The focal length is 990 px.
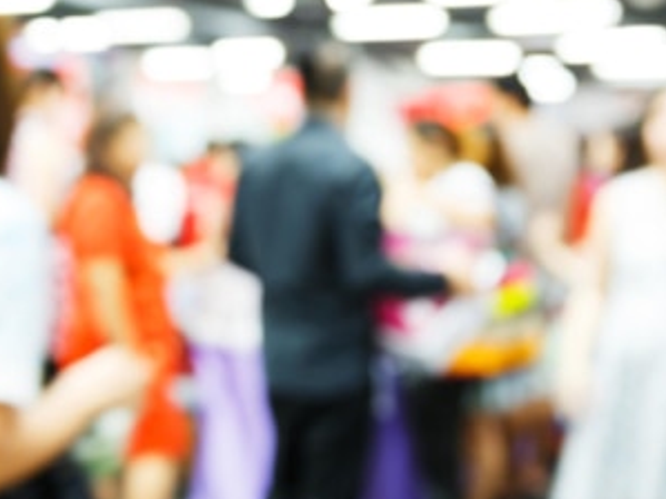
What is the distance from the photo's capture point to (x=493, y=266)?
10.4 ft

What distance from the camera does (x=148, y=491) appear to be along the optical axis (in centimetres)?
327

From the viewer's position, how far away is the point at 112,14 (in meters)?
14.5

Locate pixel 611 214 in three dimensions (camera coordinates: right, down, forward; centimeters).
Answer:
(70, -9, 247)

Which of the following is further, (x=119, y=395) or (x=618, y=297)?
(x=618, y=297)

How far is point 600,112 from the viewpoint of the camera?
15350mm

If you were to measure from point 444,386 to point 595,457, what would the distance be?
3.10ft

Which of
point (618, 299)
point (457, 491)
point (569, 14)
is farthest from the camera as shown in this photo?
point (569, 14)

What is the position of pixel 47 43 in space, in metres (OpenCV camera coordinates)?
(-4.40, -3.17, 15.71)

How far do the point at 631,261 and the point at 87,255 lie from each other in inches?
60.3

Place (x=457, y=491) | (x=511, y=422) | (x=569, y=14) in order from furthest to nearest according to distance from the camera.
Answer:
(x=569, y=14), (x=511, y=422), (x=457, y=491)

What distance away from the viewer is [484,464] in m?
3.62

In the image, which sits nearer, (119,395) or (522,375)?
(119,395)

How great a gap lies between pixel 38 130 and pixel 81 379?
2333 mm

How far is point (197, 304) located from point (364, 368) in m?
1.04

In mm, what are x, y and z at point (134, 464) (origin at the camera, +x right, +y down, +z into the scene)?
(-659, 717, 3296)

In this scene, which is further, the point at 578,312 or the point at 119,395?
the point at 578,312

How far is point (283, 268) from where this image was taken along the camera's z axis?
260 cm

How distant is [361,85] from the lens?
12.6 m

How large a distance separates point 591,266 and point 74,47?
48.3ft

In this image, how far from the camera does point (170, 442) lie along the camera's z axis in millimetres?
3286

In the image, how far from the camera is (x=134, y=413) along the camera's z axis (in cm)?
313

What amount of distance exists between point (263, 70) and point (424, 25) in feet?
11.3
